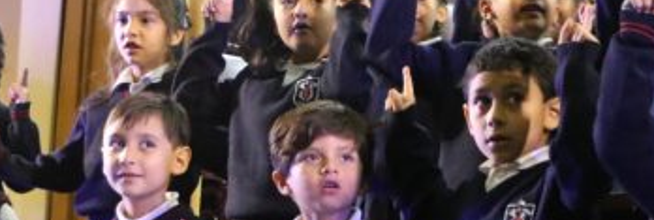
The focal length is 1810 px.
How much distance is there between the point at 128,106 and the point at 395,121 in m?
0.53

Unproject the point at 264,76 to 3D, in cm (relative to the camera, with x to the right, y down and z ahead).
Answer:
(-13, -7, 364)

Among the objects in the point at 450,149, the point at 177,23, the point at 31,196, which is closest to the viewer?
the point at 450,149

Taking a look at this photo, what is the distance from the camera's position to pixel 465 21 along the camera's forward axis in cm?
394

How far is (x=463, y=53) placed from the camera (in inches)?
140

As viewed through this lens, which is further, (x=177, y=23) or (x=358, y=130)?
(x=177, y=23)

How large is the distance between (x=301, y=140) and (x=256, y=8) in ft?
2.62

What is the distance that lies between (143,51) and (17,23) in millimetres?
2294

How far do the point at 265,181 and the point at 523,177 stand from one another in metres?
0.72

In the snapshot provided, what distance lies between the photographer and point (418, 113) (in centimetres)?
347

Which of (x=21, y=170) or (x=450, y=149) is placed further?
(x=21, y=170)

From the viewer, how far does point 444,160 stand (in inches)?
134

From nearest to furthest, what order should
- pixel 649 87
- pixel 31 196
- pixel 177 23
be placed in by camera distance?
pixel 649 87 < pixel 177 23 < pixel 31 196

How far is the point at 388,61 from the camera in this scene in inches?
131

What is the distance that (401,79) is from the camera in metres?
3.38

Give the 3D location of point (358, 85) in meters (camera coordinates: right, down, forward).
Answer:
(0.06, -0.05, 3.37)

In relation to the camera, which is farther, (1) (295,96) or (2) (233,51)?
(2) (233,51)

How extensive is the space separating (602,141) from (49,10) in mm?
3887

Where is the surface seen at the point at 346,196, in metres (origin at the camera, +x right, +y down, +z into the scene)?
(0.03, 0.14, 3.00)

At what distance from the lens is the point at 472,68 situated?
2.97m

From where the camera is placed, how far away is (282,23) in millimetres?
3605

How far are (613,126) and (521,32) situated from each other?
3.01ft

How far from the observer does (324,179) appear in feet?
9.76
